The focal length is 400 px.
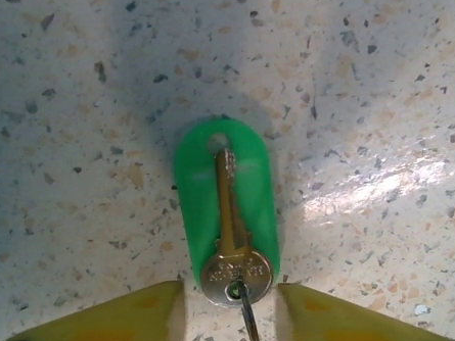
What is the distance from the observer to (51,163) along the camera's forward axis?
9.0cm

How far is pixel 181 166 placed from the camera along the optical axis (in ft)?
0.30

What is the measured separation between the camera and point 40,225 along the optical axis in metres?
0.09

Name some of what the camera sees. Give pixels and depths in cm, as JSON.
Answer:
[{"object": "keys", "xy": [230, 265], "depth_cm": 9.7}, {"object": "bright green tag", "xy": [258, 204], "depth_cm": 9.6}]

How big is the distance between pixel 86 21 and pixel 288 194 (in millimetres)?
60

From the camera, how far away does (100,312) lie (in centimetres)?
7.6

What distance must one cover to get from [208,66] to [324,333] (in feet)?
0.19

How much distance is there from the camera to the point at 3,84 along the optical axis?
0.274 feet

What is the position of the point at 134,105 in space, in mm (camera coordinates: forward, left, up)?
(88, 21, 14)

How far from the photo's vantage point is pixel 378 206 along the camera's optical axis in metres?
0.10

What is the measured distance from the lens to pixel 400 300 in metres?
0.11

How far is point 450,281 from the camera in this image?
113mm

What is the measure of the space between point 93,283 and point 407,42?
0.10 m

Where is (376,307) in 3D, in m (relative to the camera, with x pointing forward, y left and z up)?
(0.113, -0.042, -0.038)

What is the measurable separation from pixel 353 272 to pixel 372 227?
0.56 inches
